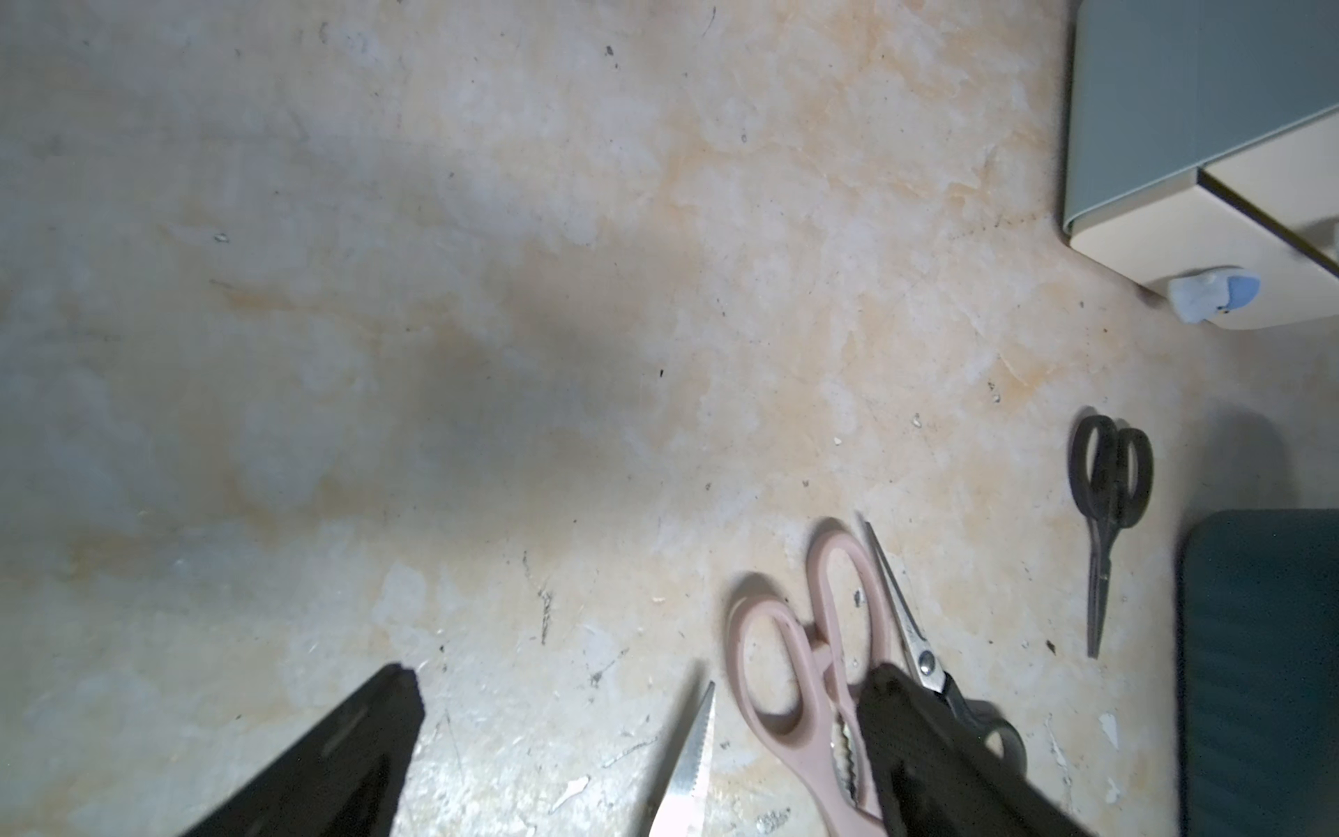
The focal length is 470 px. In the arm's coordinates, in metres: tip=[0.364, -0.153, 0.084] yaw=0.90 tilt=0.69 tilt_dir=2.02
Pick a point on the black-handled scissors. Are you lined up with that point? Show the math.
Black-handled scissors: pixel (1113, 489)
Spot straight below the gripper: (586, 604)
Gap right in the picture ≈ 0.282 m
Gap up in the picture ≈ 0.035 m
Picture right, in the arm's axes = (cos(yaw), sin(yaw)) = (cos(0.90), sin(0.90)) = (0.622, 0.783)
Picture up, in the arm's axes = (-sin(yaw), cos(yaw)) = (-0.783, 0.622)
Move = gap right × picture right + gap up × picture up = 0.282 × (0.622, 0.783) + 0.035 × (-0.783, 0.622) = (0.148, 0.243) m
New position = tip + move = (0.364, -0.153) + (0.148, 0.243) = (0.512, 0.090) m
Length of the move = √(0.148² + 0.243²) = 0.285 m
Lined up (within 0.02 m)? 0.285 ≥ 0.02, so no
